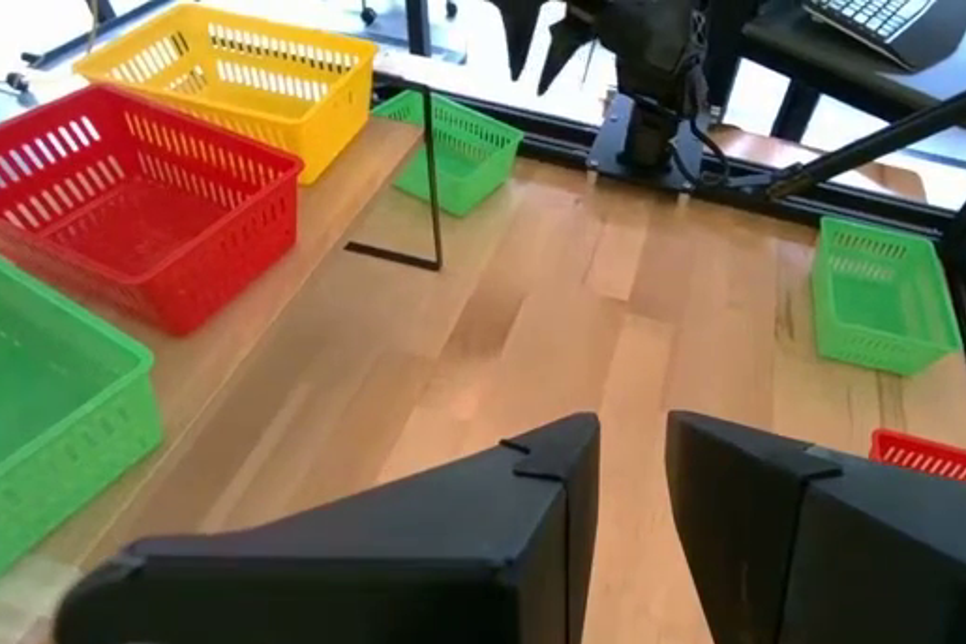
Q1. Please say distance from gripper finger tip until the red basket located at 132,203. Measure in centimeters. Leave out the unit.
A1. 40.8

